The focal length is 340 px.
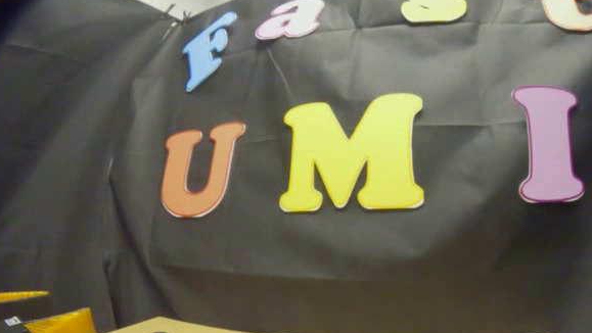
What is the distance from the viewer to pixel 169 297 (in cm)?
91.4

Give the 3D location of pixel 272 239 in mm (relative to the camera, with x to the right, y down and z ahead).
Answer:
(-63, 196, 788)

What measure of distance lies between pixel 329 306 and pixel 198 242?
0.44m

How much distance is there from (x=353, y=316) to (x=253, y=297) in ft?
0.88

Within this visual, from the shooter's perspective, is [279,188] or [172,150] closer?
[279,188]

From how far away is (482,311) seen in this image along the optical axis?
528 mm

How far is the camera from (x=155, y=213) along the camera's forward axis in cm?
104.2

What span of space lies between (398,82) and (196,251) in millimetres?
744

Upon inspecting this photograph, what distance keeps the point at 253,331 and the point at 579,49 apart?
120.4cm

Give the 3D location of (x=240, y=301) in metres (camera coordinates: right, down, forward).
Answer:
(-0.168, 0.374, 0.783)

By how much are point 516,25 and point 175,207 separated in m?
1.17

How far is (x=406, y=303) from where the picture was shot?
0.60m

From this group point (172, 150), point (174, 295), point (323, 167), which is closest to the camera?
point (323, 167)

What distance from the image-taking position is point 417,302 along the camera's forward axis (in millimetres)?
595

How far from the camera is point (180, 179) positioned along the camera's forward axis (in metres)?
1.03

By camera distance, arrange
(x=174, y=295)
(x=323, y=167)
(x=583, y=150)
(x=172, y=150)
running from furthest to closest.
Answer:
(x=172, y=150)
(x=174, y=295)
(x=323, y=167)
(x=583, y=150)

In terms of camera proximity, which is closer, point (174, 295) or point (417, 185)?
point (417, 185)

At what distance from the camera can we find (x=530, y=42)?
0.66 m

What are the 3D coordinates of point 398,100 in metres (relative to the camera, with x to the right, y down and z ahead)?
(0.235, -0.188, 0.763)

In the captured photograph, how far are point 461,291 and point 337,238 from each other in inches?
11.97

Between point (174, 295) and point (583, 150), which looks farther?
point (174, 295)

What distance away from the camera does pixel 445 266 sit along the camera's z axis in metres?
0.58

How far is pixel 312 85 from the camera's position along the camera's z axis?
902 mm
